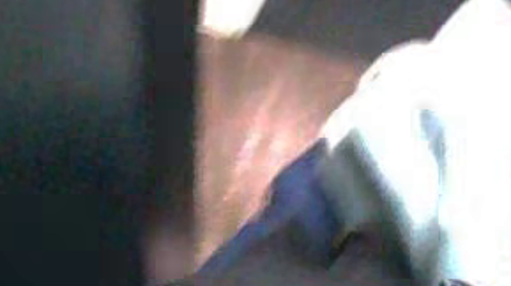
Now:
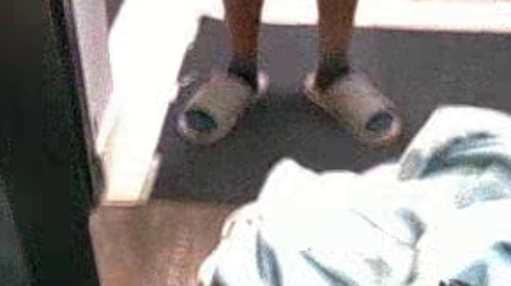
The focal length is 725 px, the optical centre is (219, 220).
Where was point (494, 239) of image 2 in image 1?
out of view
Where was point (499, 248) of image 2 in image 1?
out of view
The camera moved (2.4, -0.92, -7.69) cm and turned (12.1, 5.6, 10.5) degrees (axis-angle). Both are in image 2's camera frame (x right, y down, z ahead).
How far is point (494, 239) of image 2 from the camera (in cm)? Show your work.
Match in image 1: out of view, so can't triangulate
Estimated depth: about 27.1 cm
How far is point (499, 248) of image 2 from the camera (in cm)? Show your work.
Match in image 1: out of view, so can't triangulate
Estimated depth: about 27.0 cm
